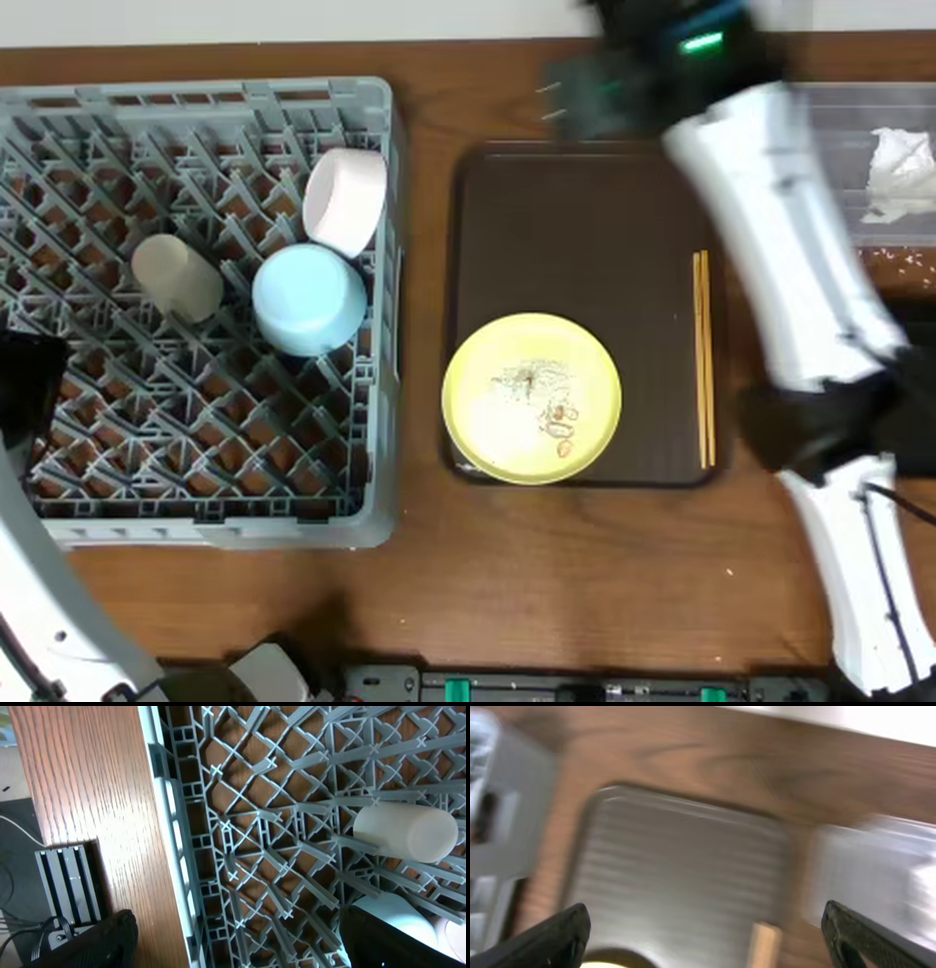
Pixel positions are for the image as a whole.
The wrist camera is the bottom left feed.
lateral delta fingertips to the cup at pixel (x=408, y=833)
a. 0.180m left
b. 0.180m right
b.
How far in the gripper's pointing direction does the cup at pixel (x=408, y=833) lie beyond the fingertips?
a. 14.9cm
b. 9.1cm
a.
